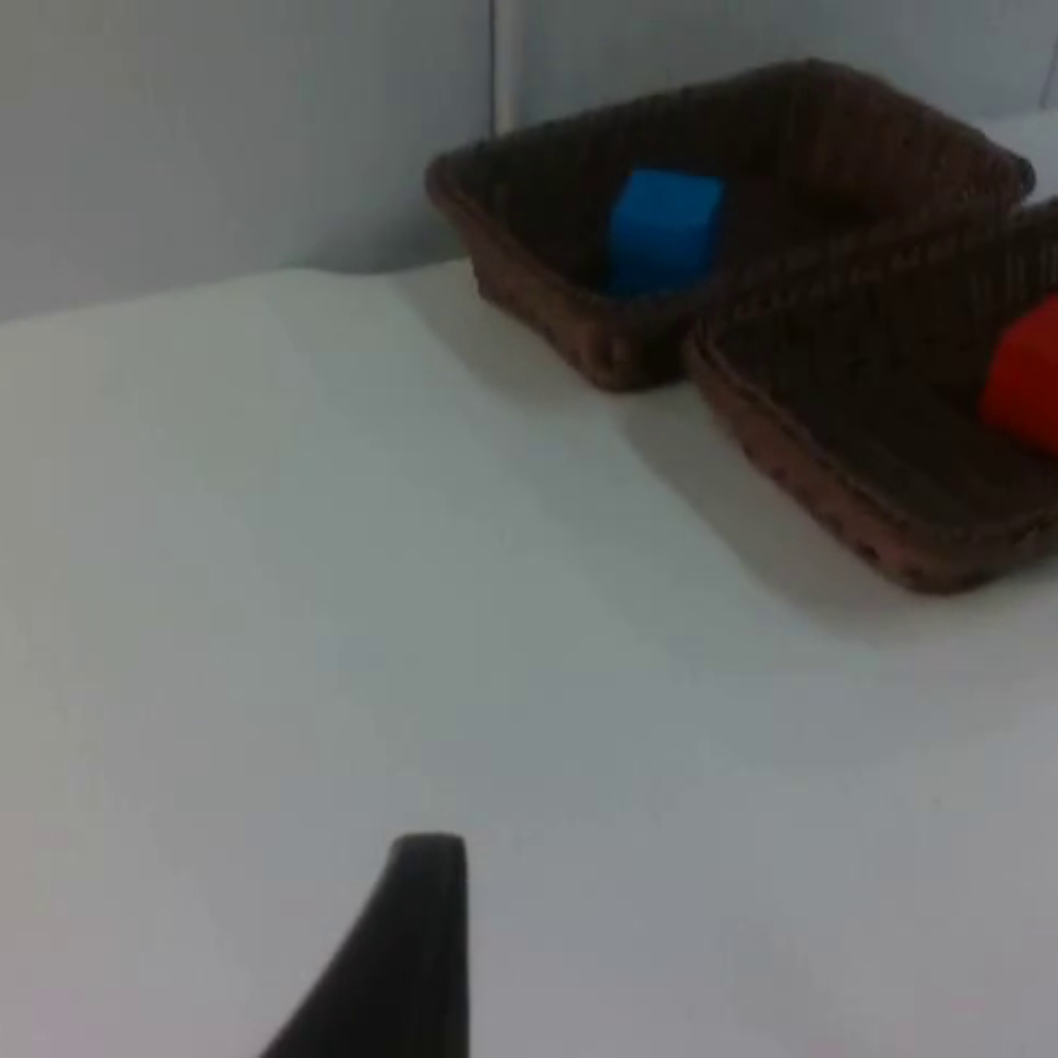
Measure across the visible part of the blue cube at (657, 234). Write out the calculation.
True size ≈ 5.2 cm
Endpoints: (612, 230), (715, 240)
Apparent size = √((715 − 612)² + (240 − 230)²) = 103 px
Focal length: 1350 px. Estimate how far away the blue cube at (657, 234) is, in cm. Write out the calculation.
Depth = focal length × true size / apparent size = 1350 × 5.2 / 103 = 68.2 cm
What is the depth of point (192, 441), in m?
0.68
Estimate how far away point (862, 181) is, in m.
0.80
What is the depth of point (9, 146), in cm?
69.3
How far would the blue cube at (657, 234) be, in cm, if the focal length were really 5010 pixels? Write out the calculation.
Depth = focal length × true size / apparent size = 5010 × 5.2 / 103 = 252.9 cm
